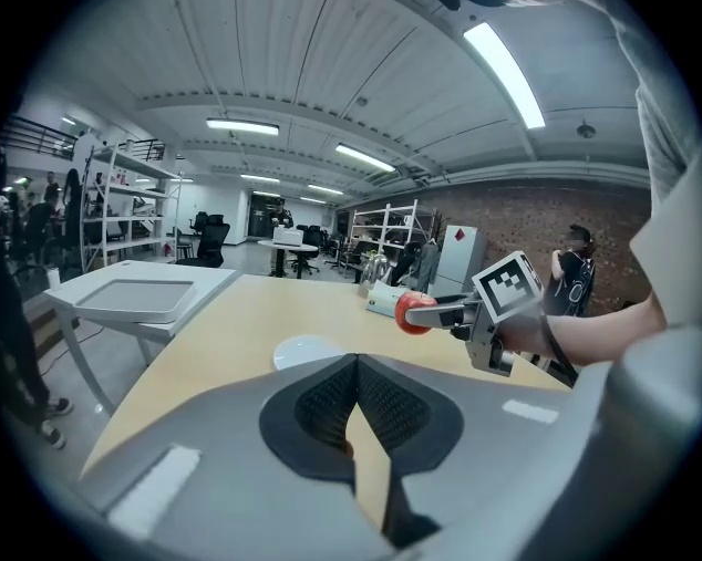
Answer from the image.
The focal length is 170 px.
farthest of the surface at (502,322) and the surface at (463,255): The surface at (463,255).
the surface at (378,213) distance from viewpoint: 4.19 m.
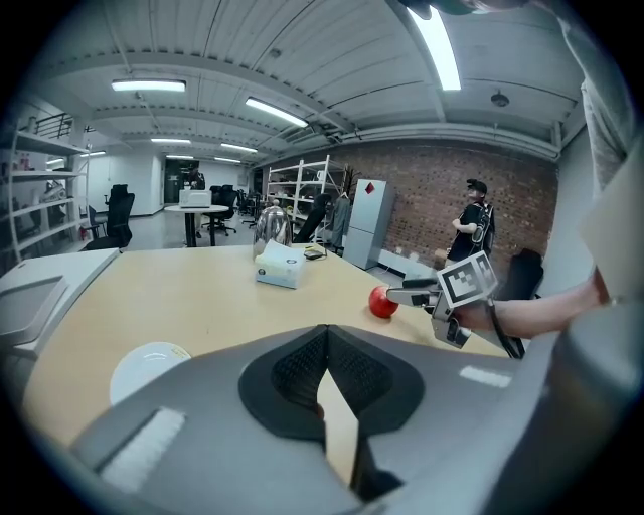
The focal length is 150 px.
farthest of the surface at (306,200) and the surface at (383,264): The surface at (306,200).
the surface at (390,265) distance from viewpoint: 2.76 m.
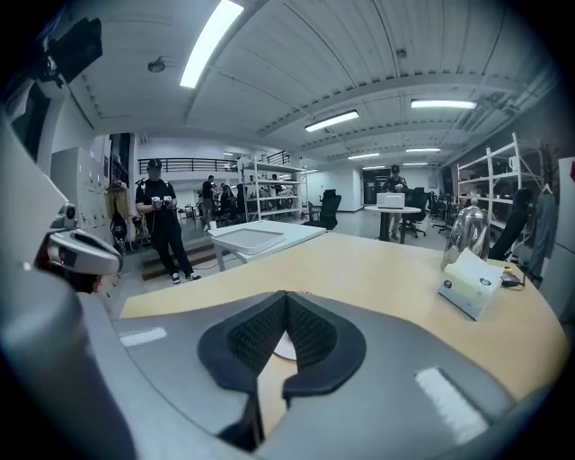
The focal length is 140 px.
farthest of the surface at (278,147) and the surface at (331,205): The surface at (278,147).
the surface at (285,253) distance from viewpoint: 0.57 m.
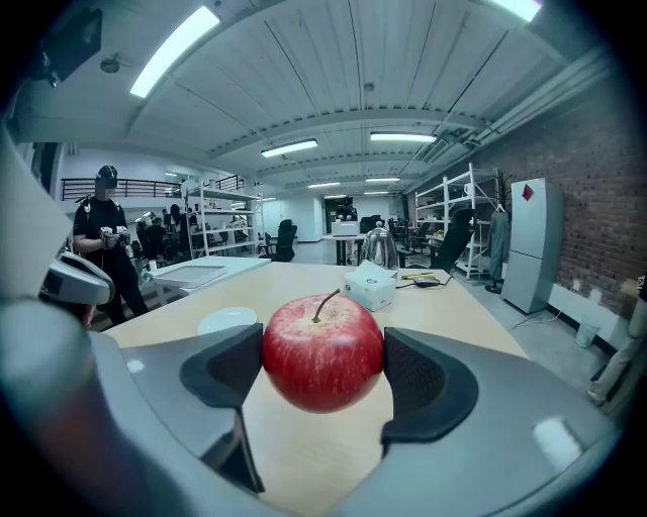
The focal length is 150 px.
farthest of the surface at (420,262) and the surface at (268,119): The surface at (420,262).
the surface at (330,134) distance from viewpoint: 2.69 m.
